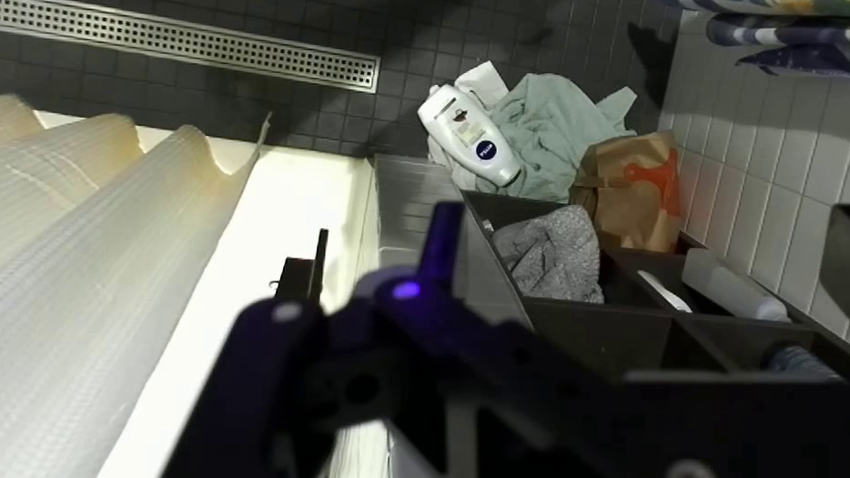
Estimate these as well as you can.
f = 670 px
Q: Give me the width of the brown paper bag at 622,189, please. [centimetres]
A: 21.1
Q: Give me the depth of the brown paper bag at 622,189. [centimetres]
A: 120.4
